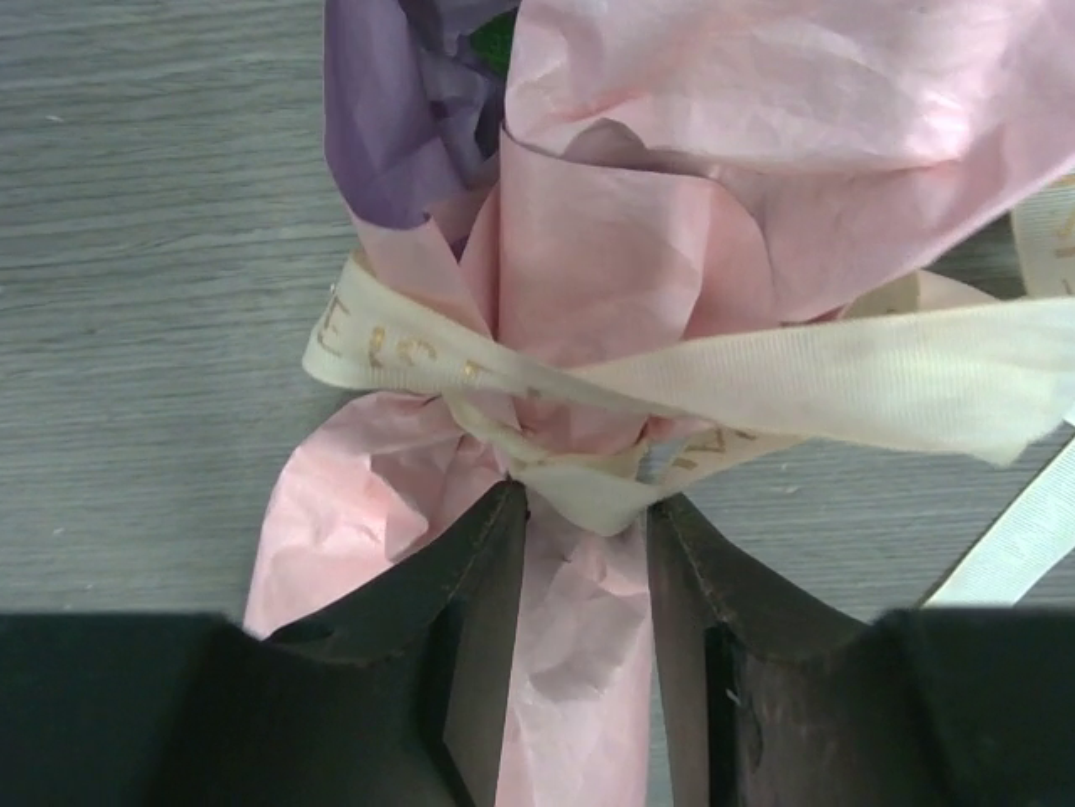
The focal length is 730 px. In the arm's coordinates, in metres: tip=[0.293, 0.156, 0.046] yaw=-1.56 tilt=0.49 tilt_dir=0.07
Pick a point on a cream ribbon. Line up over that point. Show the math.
Cream ribbon: pixel (904, 377)
Spot straight below the gripper: (581, 496)
Gap right in the image ≈ 0.058 m
Gap up in the image ≈ 0.029 m
Image right, in the arm's axes = (cos(yaw), sin(yaw)) = (cos(-1.56), sin(-1.56)) = (0.011, -1.000)
Image up, in the arm's axes = (-sin(yaw), cos(yaw)) = (1.000, 0.011)
Move = gap right · image right + gap up · image up = 0.058 · (0.011, -1.000) + 0.029 · (1.000, 0.011) = (0.030, -0.058) m
Goal = tip + move = (0.293, 0.156) + (0.030, -0.058) = (0.323, 0.098) m
Length of the move = √(0.030² + (-0.058)²) = 0.065 m
Lined up before the move (within 0.02 m)? 0.065 ≥ 0.02, so no
